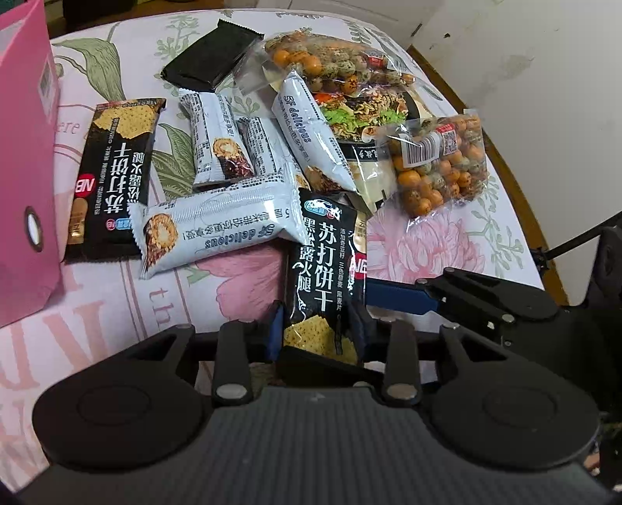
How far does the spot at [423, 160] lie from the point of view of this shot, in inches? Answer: 8.5 in, roughly.
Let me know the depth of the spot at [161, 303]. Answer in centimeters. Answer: Somewhere near 15.0 cm.
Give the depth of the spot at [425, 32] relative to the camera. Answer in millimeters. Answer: That's 1283 mm.
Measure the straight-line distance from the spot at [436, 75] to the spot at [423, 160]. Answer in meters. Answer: I'd say 1.586 m.
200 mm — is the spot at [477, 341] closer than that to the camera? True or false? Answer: True
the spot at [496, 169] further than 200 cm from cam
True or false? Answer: False
